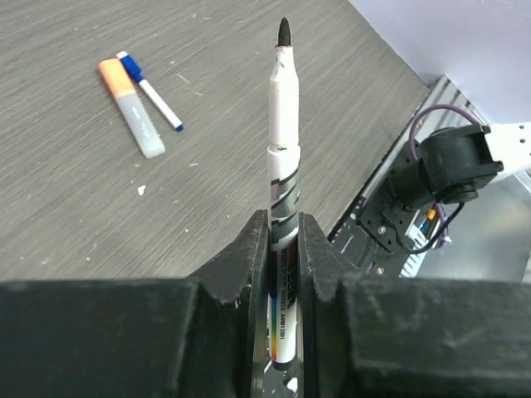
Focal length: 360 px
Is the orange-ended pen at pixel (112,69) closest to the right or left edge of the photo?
left
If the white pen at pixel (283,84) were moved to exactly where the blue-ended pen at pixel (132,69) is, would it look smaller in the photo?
yes
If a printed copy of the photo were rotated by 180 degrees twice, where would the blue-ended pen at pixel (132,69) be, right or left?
left
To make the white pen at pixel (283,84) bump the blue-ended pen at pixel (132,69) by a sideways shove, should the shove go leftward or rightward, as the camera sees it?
leftward
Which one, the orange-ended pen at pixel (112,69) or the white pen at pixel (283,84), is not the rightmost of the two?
the orange-ended pen
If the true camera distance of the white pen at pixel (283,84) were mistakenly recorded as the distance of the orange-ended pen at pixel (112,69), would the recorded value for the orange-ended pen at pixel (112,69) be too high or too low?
too low
